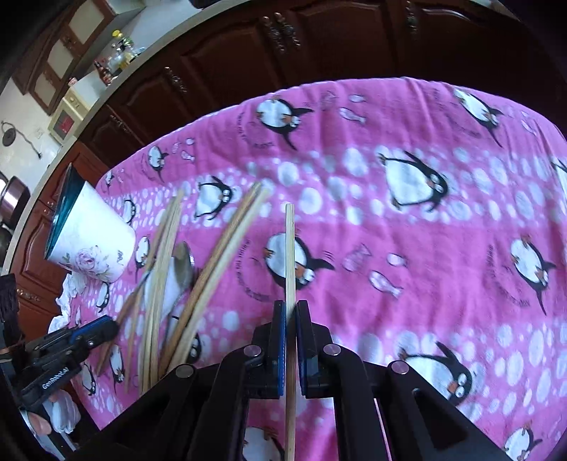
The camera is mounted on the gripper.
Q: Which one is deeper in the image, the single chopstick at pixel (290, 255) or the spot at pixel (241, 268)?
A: spot at pixel (241, 268)
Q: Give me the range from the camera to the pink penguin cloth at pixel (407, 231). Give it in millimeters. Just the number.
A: 134
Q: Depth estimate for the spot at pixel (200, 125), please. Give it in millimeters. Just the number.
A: 213
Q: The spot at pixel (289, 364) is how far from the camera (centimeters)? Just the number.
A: 11.3
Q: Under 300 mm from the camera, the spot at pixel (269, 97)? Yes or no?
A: Yes.
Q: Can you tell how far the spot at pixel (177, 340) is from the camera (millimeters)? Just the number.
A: 157
